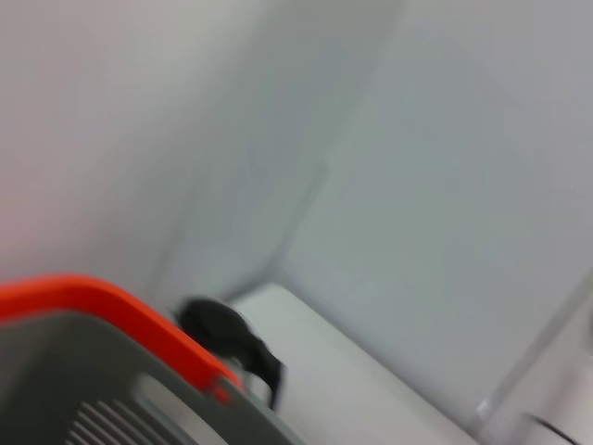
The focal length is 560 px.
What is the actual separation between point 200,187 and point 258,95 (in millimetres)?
108

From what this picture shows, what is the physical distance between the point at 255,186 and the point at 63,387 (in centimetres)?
33.9

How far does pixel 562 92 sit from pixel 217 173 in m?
0.434

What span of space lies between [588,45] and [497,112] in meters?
0.124

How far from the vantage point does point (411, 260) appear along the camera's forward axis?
2.686 feet

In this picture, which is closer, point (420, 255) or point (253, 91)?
point (253, 91)

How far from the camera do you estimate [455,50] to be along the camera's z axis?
73.8cm

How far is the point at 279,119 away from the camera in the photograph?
0.632 m

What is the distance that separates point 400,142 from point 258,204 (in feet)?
0.749

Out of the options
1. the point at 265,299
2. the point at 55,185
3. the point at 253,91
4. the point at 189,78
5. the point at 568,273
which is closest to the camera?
the point at 55,185

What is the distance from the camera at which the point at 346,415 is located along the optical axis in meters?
0.718

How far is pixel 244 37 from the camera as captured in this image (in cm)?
48.5

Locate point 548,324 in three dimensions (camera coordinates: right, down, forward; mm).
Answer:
(337, 130, 746)

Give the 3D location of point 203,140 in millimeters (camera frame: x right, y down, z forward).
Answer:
(-80, -79, 519)

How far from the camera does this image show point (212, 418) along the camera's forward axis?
0.375 meters

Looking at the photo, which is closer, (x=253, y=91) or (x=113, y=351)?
(x=113, y=351)

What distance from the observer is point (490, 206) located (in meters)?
0.754

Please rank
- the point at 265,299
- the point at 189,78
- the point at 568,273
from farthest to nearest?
the point at 265,299 → the point at 568,273 → the point at 189,78

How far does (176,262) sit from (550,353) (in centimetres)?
50.3

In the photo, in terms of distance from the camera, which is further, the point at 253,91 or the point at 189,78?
the point at 253,91

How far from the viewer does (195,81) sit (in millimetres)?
459

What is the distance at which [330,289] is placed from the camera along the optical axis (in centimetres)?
89.0

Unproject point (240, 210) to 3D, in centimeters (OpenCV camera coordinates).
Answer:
(-6.1, -1.8, 68.5)
